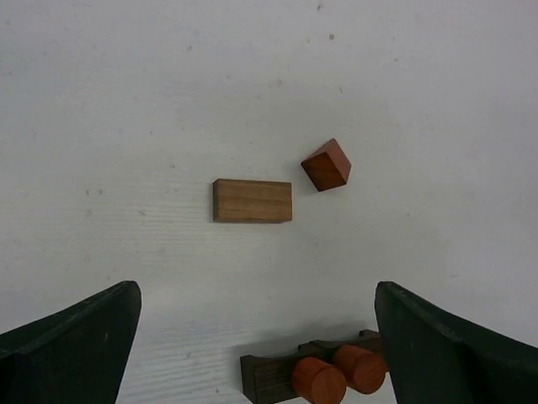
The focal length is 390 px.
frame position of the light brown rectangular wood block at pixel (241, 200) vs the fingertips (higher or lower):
higher
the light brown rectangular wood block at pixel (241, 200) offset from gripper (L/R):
left 16 mm
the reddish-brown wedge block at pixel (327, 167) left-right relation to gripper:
right
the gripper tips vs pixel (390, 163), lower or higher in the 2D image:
lower
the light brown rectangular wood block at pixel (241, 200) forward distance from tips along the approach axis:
138 mm
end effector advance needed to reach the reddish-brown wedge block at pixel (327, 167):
173 mm
